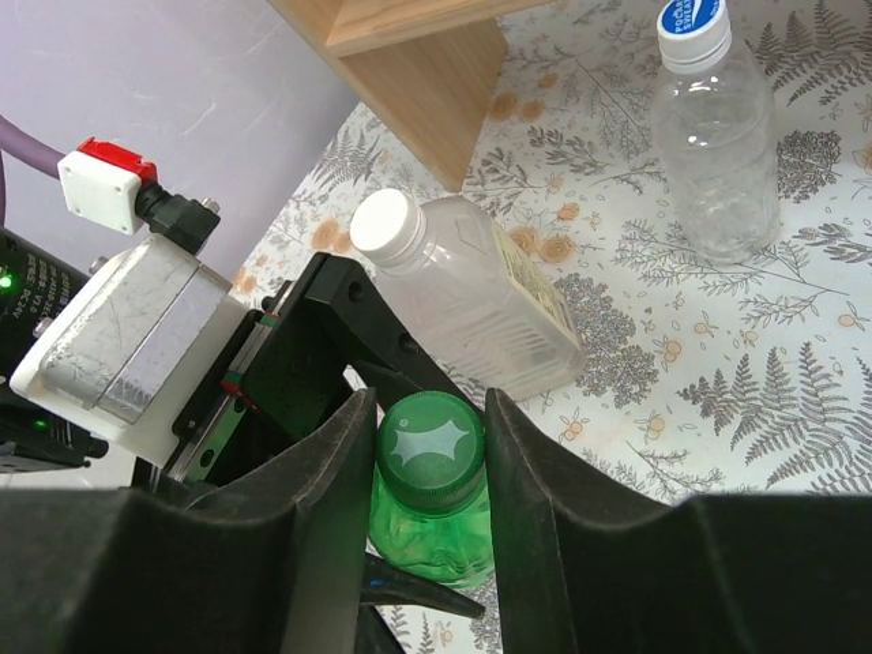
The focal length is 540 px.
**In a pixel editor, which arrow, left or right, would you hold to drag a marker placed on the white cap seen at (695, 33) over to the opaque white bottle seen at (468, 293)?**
Left

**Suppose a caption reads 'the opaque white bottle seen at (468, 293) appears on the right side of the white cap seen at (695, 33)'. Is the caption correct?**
No

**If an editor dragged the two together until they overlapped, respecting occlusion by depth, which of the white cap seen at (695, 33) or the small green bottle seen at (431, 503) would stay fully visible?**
The small green bottle

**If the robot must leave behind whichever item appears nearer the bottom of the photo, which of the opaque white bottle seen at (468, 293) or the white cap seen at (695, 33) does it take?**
The white cap

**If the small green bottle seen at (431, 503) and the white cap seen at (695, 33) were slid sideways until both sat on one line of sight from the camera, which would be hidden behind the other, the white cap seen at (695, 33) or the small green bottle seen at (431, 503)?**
The white cap

